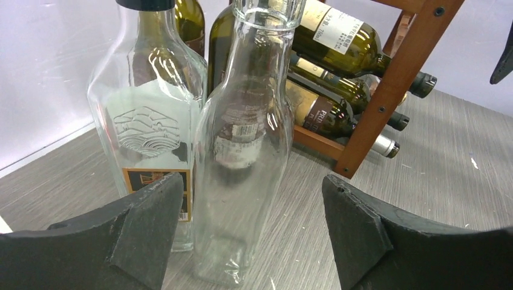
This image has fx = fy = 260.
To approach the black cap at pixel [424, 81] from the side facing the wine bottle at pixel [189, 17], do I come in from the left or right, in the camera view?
Left

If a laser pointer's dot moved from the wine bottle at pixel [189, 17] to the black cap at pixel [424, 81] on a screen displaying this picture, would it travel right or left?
Right

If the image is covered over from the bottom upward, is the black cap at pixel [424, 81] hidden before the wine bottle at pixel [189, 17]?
Yes

